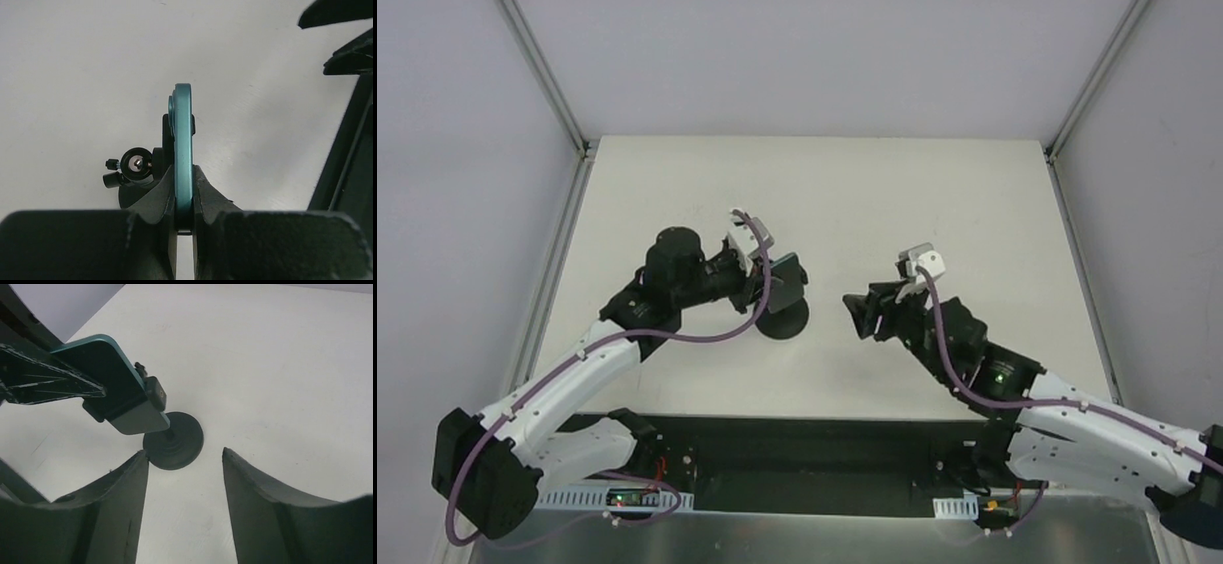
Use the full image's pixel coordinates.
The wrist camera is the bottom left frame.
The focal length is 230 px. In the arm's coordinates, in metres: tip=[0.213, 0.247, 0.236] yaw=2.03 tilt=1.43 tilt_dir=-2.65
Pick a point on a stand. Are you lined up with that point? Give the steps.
Stand: at (174, 441)
Spot straight below the gripper: (219, 515)
Offset right in the image ≈ -0.068 m
Offset up in the image ≈ 0.122 m
Image right, in the arm's axes = (cos(yaw), sin(yaw)) = (cos(2.03), sin(2.03)) = (-0.443, 0.896)
Image up, in the arm's axes = (-sin(yaw), cos(yaw)) = (-0.896, -0.443)
Move = offset right × image right + offset up × image up = -0.068 × (-0.443, 0.896) + 0.122 × (-0.896, -0.443) = (-0.079, -0.115) m
Target = tip + move = (0.213, 0.247) + (-0.079, -0.115) = (0.134, 0.132) m
Length of the move = √((-0.079)² + (-0.115)²) = 0.140 m
Lined up (within 0.02 m)? 0.140 ≥ 0.02, so no
